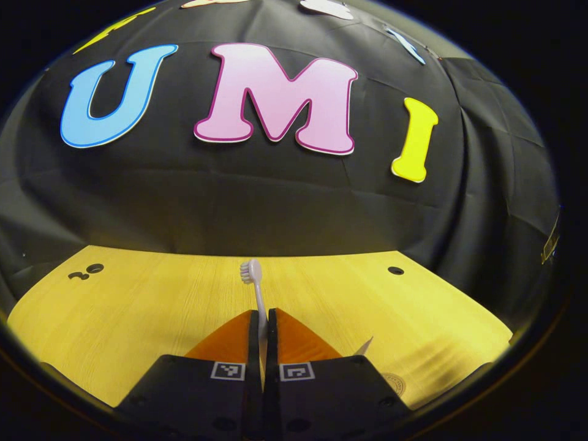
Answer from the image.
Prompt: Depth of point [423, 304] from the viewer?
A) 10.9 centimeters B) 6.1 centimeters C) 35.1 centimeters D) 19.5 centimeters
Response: C)

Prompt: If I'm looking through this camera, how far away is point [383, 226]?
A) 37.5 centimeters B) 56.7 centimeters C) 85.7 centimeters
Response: B)

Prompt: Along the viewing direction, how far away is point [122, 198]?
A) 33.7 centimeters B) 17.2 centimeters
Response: A)

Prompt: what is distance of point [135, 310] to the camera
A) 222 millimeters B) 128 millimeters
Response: A)

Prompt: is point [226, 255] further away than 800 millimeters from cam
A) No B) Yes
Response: A)

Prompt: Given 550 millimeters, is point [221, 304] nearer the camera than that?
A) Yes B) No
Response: A)

